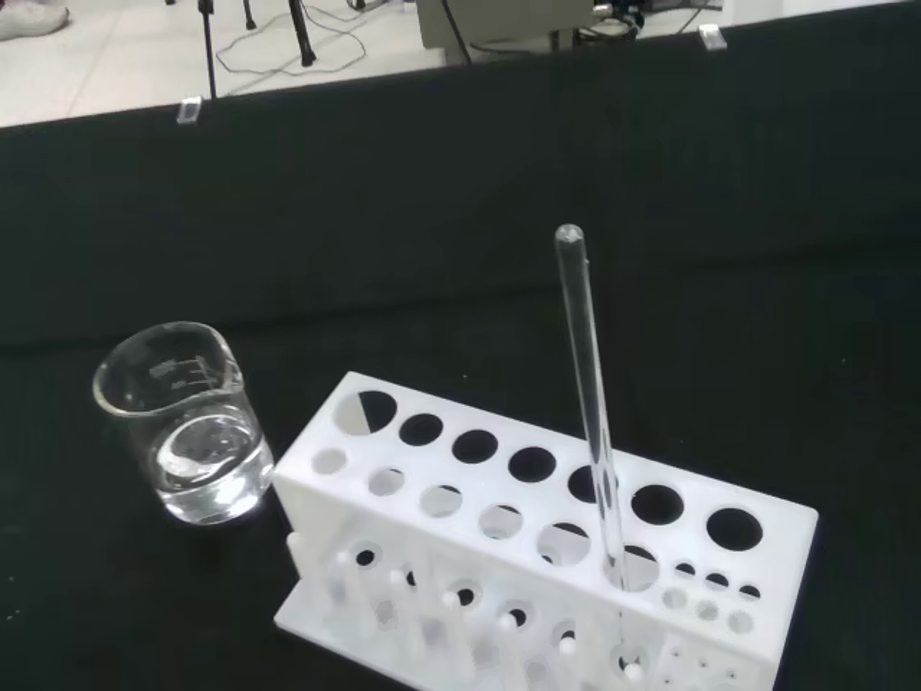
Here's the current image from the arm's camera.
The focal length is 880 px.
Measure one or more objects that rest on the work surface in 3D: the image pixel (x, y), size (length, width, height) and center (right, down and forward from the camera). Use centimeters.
glass beaker: [176, 390]; [6.7, 6.6, 9.6]; [-14.6, 4.7, 48.5] cm

